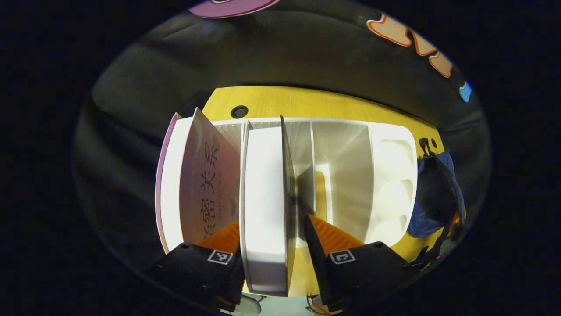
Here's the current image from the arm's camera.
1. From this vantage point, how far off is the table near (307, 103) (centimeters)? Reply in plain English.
Measured from the camera, the table near (307, 103) is 40 centimetres away.
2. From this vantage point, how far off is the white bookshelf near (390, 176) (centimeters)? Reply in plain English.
Measured from the camera, the white bookshelf near (390, 176) is 16 centimetres away.
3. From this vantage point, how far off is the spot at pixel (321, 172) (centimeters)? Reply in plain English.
Measured from the camera, the spot at pixel (321, 172) is 33 centimetres away.
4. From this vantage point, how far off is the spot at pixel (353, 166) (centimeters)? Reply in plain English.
Measured from the camera, the spot at pixel (353, 166) is 22 centimetres away.
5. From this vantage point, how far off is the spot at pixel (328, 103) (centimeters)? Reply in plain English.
Measured from the camera, the spot at pixel (328, 103) is 41 centimetres away.
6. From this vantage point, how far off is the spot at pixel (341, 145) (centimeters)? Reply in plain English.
Measured from the camera, the spot at pixel (341, 145) is 23 centimetres away.
